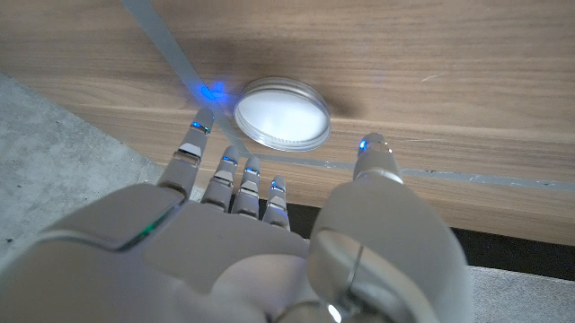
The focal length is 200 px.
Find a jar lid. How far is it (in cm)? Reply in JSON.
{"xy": [280, 114], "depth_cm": 16.9}
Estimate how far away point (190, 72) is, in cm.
15.6
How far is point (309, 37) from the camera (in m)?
0.113
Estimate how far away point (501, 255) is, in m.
0.370
